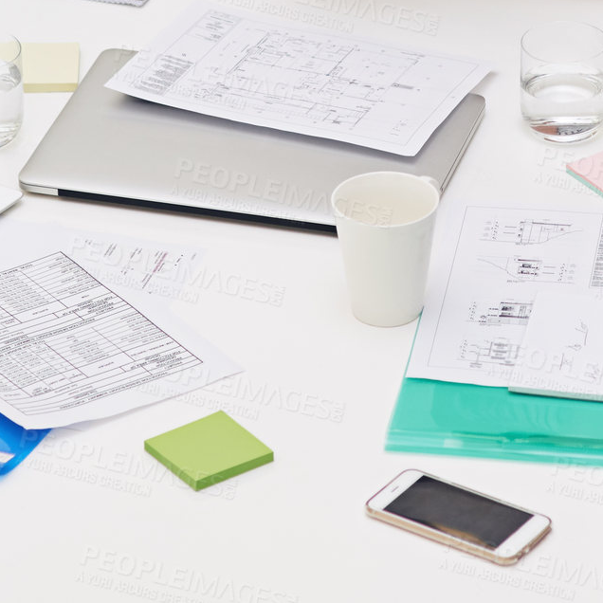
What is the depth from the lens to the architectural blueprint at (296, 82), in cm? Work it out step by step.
Edges: (107, 87), (487, 68)
True size across the view ≈ 35.0 cm
Apparent size = √((487 − 107)² + (87 − 68)²) = 380 px
Focal length ≈ 4560 px
Depth = focal length × true size ÷ apparent size = 4560 × 35.0 ÷ 380 = 420.0 cm
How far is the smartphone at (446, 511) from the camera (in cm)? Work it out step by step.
Edges: (379, 489), (535, 545)
True size across the view ≈ 13.5 cm
Apparent size = √((535 − 379)² + (545 − 489)²) = 166 px
Depth = focal length × true size ÷ apparent size = 4560 × 13.5 ÷ 166 = 370.8 cm
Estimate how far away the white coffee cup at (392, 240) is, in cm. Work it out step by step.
Edges: (385, 171), (385, 326)
True size across the view ≈ 13.2 cm
Apparent size = 326 − 171 = 155 px
Depth = focal length × true size ÷ apparent size = 4560 × 13.2 ÷ 155 = 388.3 cm
